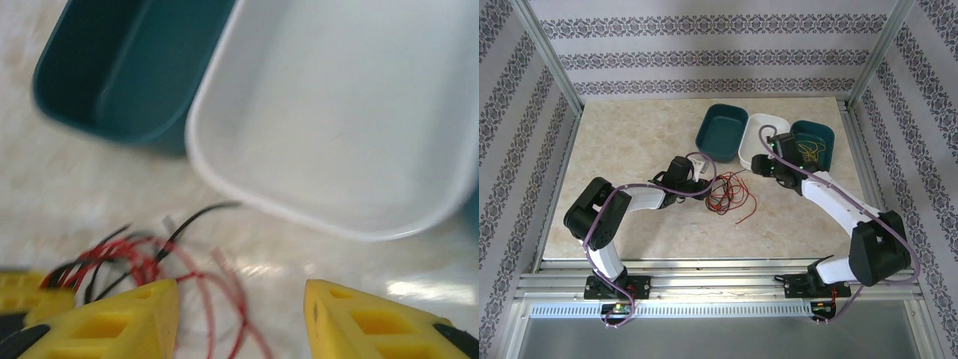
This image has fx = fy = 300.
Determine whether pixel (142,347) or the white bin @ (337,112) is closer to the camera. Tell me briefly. Going with pixel (142,347).
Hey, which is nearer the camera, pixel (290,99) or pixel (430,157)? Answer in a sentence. Pixel (430,157) is closer to the camera.
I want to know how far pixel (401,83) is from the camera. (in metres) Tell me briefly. 0.224m or so.
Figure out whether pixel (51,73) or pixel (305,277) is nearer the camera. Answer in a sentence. That's pixel (305,277).
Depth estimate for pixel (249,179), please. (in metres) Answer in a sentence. The depth is 0.241m.
